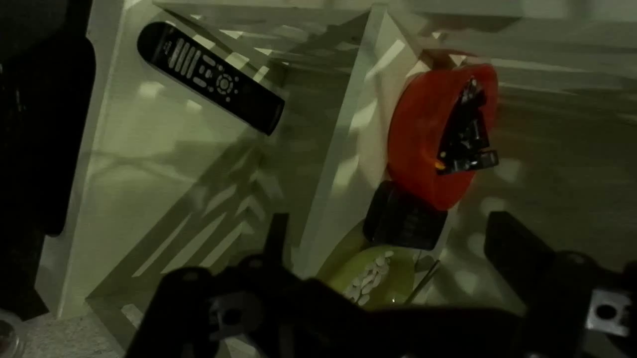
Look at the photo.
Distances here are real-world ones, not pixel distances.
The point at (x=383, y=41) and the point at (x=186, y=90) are 320 millimeters apart.
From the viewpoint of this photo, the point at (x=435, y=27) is 238 millimeters away.
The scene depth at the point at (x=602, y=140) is 343 millimeters.
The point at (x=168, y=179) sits 499 millimeters from the camera.
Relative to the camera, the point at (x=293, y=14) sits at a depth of 301 millimeters.
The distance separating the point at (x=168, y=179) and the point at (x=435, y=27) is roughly 397 millimeters.
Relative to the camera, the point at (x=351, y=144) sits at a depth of 251 millimeters.
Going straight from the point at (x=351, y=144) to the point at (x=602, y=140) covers 261 millimeters.
